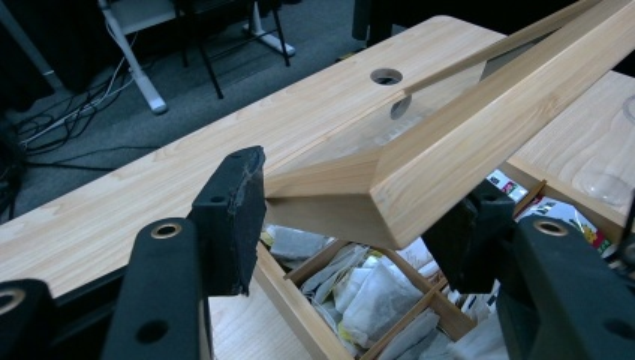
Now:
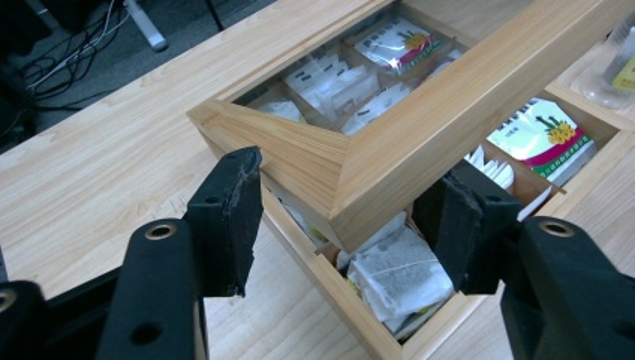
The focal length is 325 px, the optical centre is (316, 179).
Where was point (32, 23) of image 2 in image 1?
[36, 82]
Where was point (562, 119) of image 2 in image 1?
[582, 222]
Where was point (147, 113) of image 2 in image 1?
[159, 189]
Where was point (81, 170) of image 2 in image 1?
[84, 248]
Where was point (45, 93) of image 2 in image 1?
[38, 149]
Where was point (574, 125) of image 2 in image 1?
[594, 228]
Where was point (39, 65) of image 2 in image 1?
[36, 121]
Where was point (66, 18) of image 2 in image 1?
[71, 80]
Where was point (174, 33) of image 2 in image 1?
[175, 98]
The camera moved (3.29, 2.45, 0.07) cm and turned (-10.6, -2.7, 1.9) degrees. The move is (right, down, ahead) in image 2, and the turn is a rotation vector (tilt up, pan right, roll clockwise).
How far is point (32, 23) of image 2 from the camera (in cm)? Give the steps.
Match in image 1: (36, 82)
Lens distortion: small
Corrected for the turn = (36, 82) rotated by (10.6, 2.7, -1.9) degrees = (39, 27)
Disparity in x = 39 - 32 = 7 px, too small to triangulate
Depth by eye ≈ 165.5 cm
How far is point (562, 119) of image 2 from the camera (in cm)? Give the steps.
Match in image 1: (582, 222)
Lens distortion: small
Corrected for the turn = (582, 222) rotated by (10.6, 2.7, -1.9) degrees = (608, 153)
Disparity in x = 608 - 562 = 46 px
Pixels from centre = 608 - 316 = 292 px
Depth = (focal length · move right - pixels from centre · move ahead) / disparity = (325 · 3.29 - 292 · 0.07) / 46 = (1069.25 - 20.44) / 46 = 1048.81 / 46 = 22.8 cm
